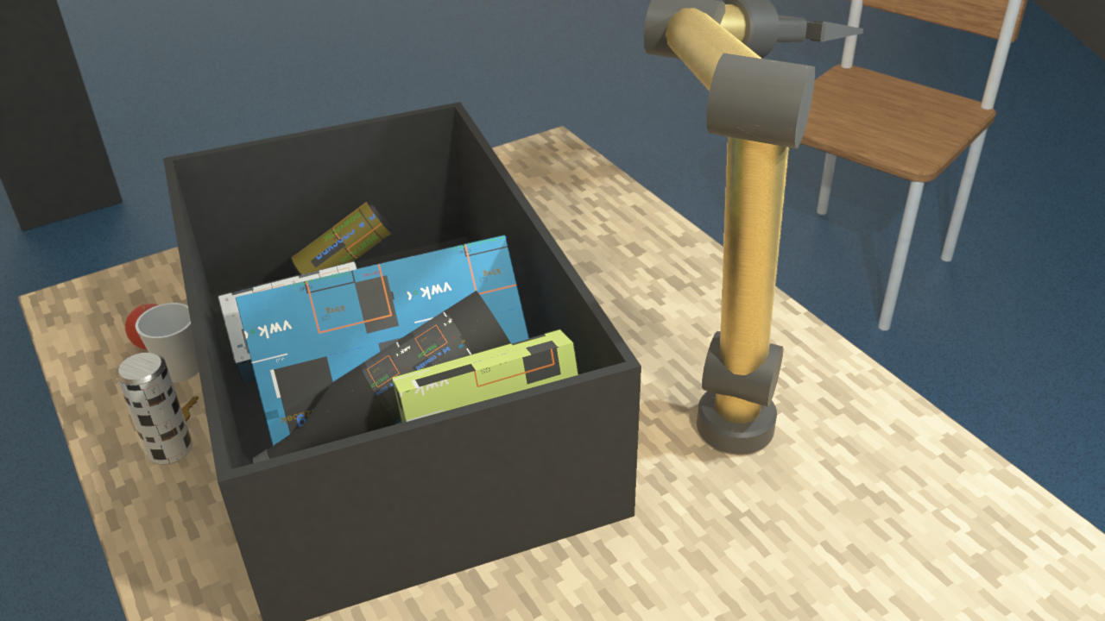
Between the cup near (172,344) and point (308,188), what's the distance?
29 cm.
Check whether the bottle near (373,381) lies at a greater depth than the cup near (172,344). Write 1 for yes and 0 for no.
0
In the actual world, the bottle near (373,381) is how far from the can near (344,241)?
32 cm.
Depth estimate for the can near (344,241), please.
135 cm.
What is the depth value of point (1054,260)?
281 cm.
